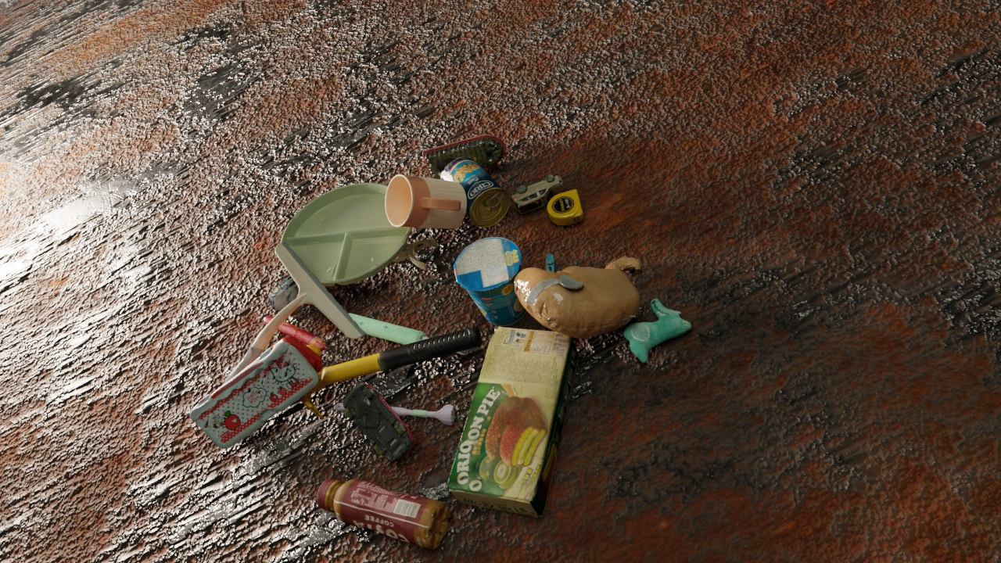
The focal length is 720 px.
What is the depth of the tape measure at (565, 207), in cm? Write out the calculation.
Opposite edges: (547, 213), (581, 204)
Actual size ≈ 5.6 cm
Apparent size = √((581 - 547)² + (213 - 204)²) = 35 px
Distance from the camera = focal length × actual size / apparent size = 720 × 5.6 / 35 = 115.2 cm
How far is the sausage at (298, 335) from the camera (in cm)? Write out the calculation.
Opposite edges: (265, 316), (325, 348)
Actual size ≈ 11.1 cm
Apparent size = √((325 - 265)² + (348 - 316)²) = 68 px
Distance from the camera = focal length × actual size / apparent size = 720 × 11.1 / 68 = 117.5 cm
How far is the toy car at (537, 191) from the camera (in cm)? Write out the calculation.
Opposite edges: (512, 203), (563, 183)
Actual size ≈ 8.9 cm
Apparent size = √((563 - 512)² + (203 - 183)²) = 55 px
Distance from the camera = focal length × actual size / apparent size = 720 × 8.9 / 55 = 116.5 cm
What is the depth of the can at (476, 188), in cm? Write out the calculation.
Opposite edges: (447, 164), (500, 220)
Actual size ≈ 13.0 cm
Apparent size = √((500 - 447)² + (220 - 164)²) = 77 px
Distance from the camera = focal length × actual size / apparent size = 720 × 13.0 / 77 = 121.6 cm
